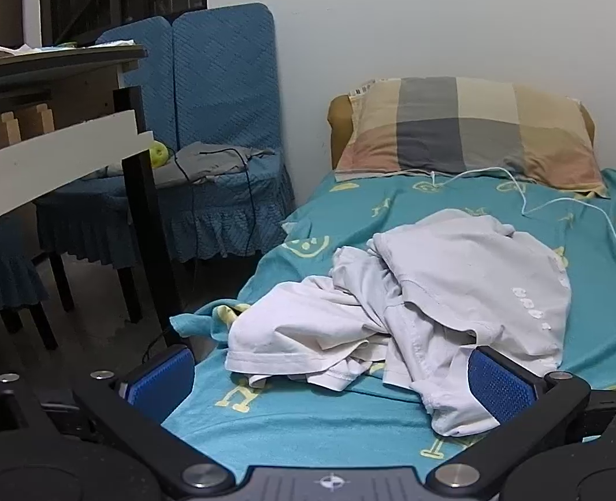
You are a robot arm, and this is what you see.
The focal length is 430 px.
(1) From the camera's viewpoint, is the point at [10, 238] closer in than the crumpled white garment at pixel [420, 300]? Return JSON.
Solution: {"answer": false}
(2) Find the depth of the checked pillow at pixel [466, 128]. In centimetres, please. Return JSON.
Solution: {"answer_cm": 106.6}
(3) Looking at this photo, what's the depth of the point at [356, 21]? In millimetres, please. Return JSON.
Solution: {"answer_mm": 1274}
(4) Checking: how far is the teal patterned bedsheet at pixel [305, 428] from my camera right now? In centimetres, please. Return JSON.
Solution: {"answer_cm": 35.1}
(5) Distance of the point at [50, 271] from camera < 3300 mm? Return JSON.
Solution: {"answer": true}
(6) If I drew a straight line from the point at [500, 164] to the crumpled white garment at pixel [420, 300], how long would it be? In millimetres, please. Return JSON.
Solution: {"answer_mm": 768}
